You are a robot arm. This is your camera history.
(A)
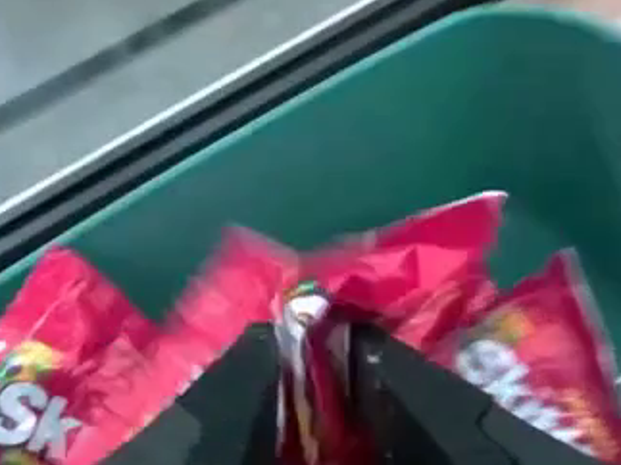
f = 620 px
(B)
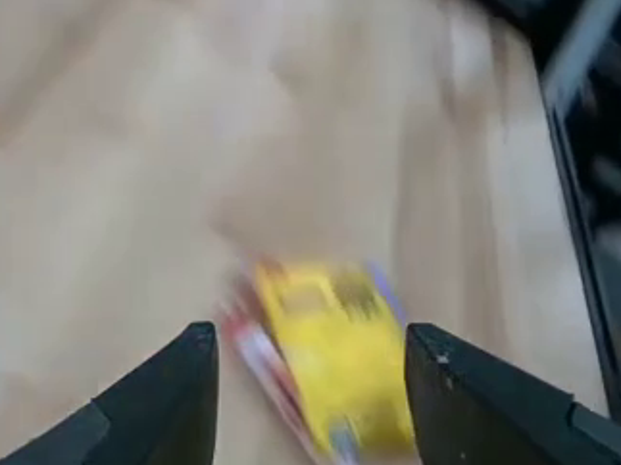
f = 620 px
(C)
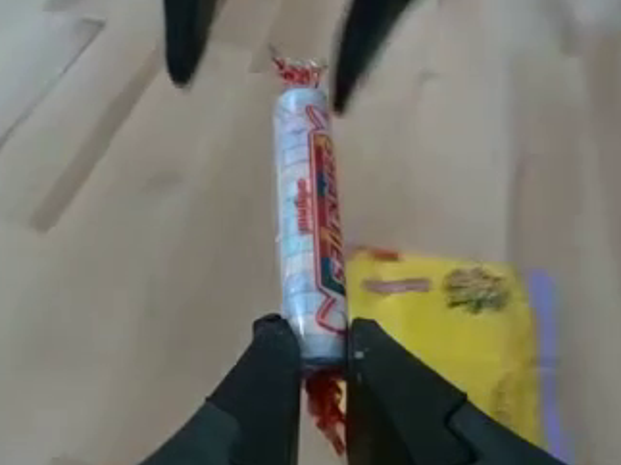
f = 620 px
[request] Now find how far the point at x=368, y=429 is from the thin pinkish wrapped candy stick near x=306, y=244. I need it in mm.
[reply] about 45 mm
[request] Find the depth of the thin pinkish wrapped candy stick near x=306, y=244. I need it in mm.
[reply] about 113 mm
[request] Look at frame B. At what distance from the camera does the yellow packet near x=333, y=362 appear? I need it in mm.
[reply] about 236 mm
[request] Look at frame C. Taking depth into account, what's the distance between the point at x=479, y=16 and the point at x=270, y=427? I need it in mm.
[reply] about 373 mm
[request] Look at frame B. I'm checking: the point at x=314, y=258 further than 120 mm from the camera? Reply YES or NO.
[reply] YES
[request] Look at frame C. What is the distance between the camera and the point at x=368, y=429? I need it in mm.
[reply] about 74 mm
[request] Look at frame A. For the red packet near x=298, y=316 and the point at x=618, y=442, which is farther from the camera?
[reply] the point at x=618, y=442
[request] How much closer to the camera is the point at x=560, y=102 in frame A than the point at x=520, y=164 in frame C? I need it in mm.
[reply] 117 mm
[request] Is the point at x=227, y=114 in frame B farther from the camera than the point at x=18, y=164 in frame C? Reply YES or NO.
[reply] YES
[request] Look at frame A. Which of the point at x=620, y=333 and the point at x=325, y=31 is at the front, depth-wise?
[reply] the point at x=620, y=333
